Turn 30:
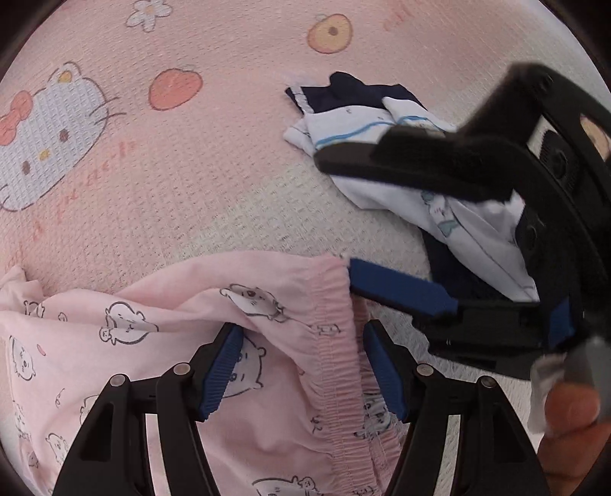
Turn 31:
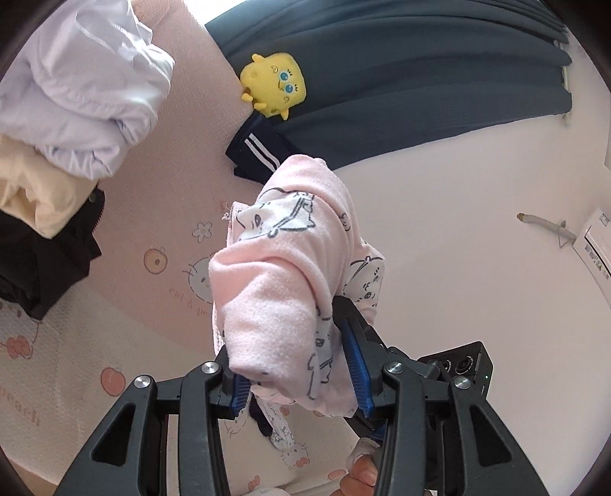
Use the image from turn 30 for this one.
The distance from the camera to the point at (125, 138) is 14.9 centimeters.
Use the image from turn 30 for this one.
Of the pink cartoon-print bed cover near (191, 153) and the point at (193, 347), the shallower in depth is the point at (193, 347).
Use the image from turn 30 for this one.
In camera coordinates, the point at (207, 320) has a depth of 11.1 centimeters.
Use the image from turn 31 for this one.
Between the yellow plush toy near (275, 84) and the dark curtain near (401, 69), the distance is 36.0 centimeters.
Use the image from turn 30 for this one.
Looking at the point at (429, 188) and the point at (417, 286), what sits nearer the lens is the point at (429, 188).
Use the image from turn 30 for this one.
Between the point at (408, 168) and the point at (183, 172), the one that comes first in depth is the point at (408, 168).
